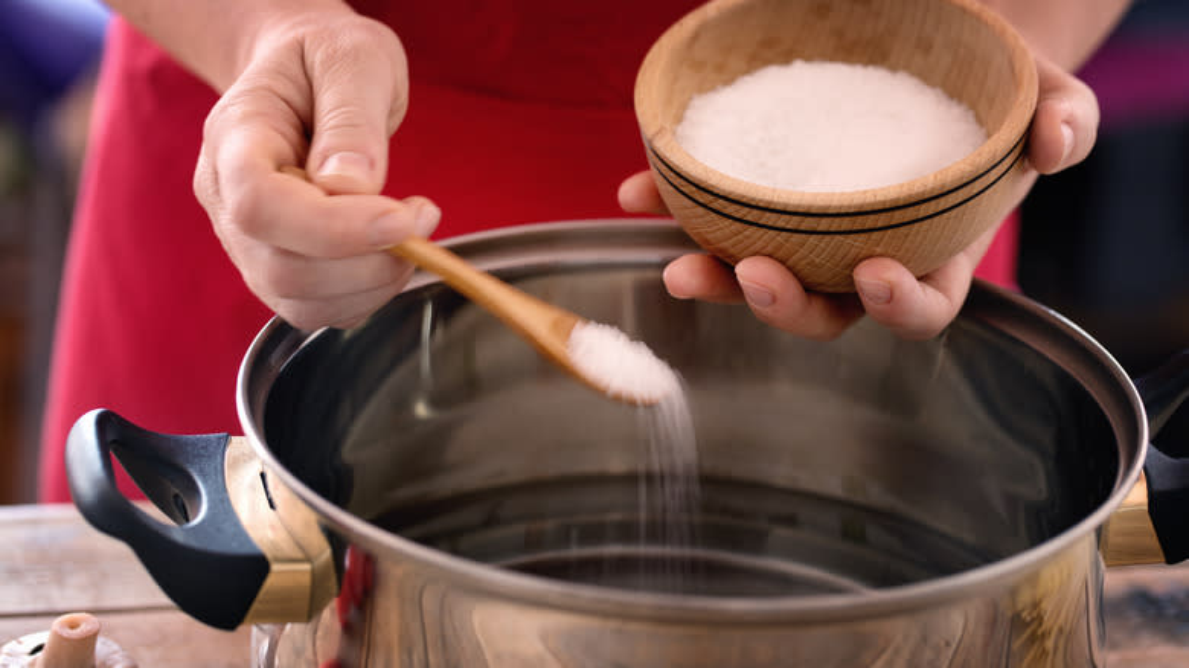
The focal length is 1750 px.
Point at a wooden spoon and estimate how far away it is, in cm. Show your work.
Location: (534, 321)
Endpoints: (281, 168), (662, 397)
Apparent size = √((662 - 281)² + (397 - 168)²) = 445 px
Real size ≈ 13.5 cm
Distance from the camera = focal length · real size / apparent size = 1750 · 13.5 / 445 = 53.1 cm
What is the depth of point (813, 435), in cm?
60.7
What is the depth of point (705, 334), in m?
0.60
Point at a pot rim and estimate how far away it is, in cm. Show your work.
Location: (730, 609)
Endpoints: (285, 481), (1139, 468)
Apparent size = √((1139 - 285)² + (481 - 468)²) = 854 px
Real size ≈ 20.0 cm
Distance from the camera = focal length · real size / apparent size = 1750 · 20.0 / 854 = 41.0 cm
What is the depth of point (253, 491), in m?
0.46
